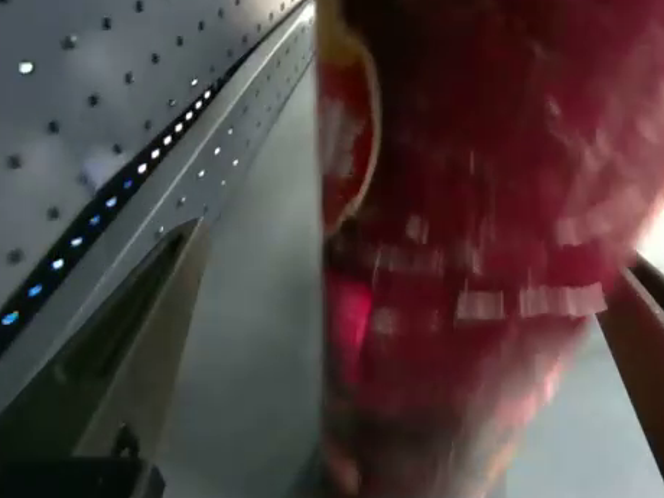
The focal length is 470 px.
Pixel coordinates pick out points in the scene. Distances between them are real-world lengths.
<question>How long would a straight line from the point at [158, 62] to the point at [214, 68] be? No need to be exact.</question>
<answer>6 centimetres</answer>
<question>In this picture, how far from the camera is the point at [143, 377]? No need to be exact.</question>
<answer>9 centimetres</answer>
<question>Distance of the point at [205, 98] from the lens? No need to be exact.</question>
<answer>32 centimetres</answer>
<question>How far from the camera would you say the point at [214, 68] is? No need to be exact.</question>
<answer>32 centimetres</answer>
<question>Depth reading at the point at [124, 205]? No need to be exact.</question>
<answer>24 centimetres</answer>
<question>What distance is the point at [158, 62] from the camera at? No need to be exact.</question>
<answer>27 centimetres</answer>
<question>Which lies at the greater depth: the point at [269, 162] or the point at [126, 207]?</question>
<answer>the point at [269, 162]</answer>
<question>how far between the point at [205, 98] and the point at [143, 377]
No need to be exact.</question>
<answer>26 centimetres</answer>
